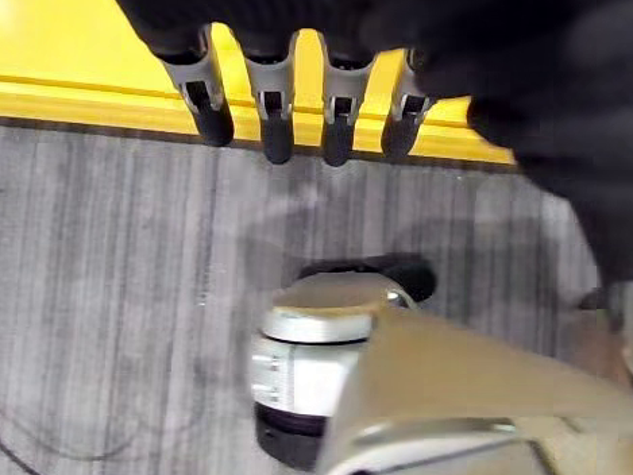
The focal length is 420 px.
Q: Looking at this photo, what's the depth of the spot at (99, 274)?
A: 20.7 in.
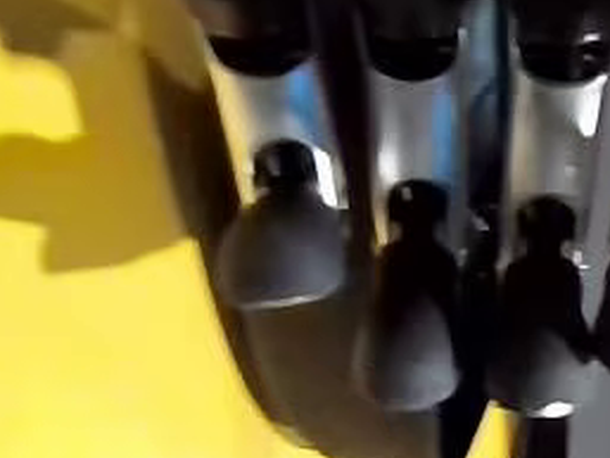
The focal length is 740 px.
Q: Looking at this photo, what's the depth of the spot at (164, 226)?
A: 5.7 in.
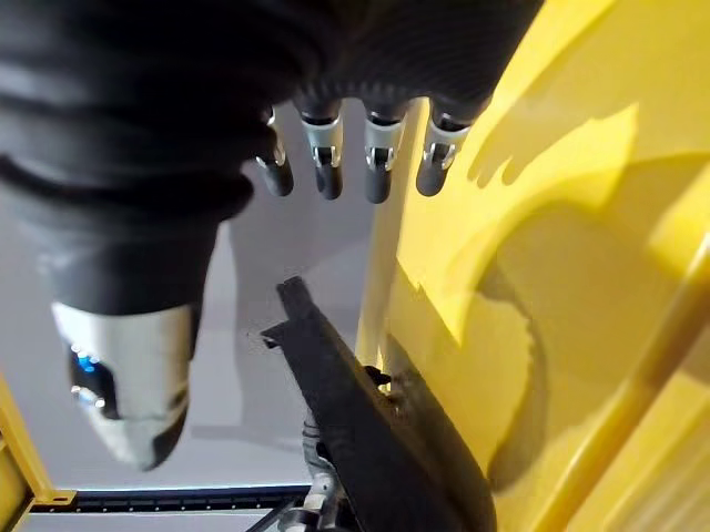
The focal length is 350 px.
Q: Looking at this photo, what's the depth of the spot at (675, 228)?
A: 3.7 in.
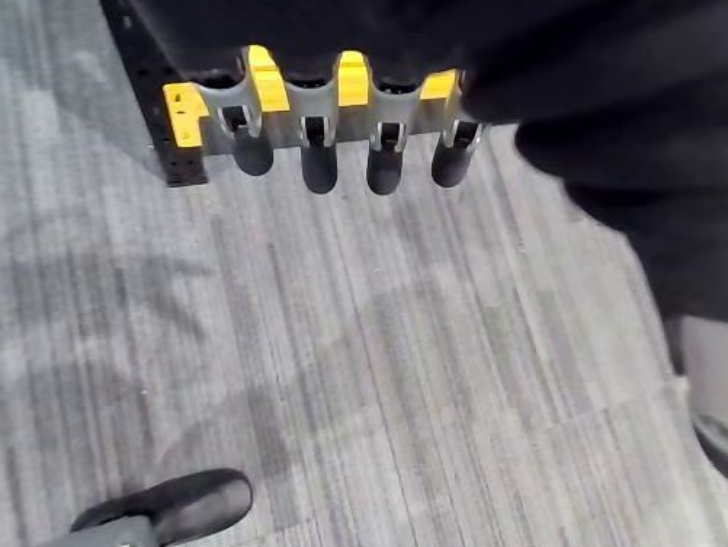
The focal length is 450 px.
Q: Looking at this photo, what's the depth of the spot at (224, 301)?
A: 21.6 in.
